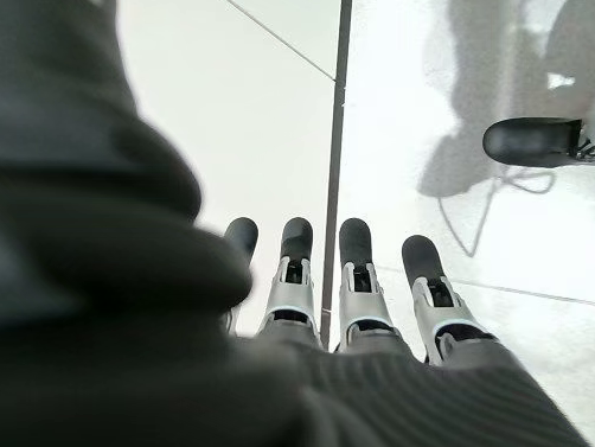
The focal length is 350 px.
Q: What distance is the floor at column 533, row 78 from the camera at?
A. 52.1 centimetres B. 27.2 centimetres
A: A
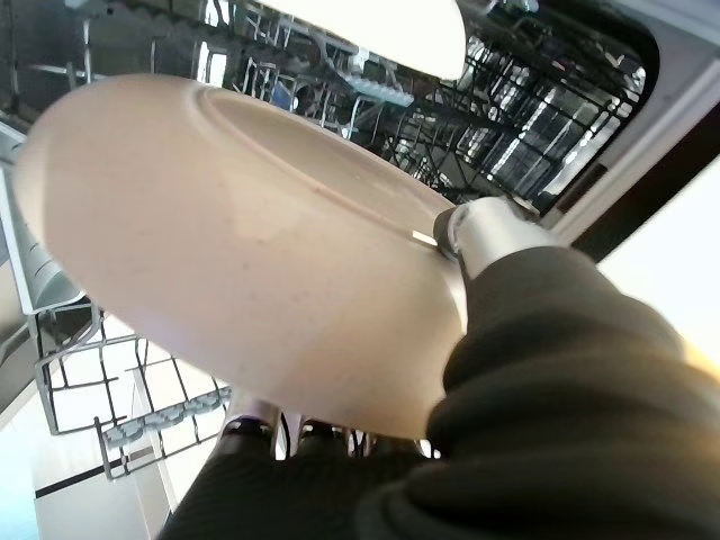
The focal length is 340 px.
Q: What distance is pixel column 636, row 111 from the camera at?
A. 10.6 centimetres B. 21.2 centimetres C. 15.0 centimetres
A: B
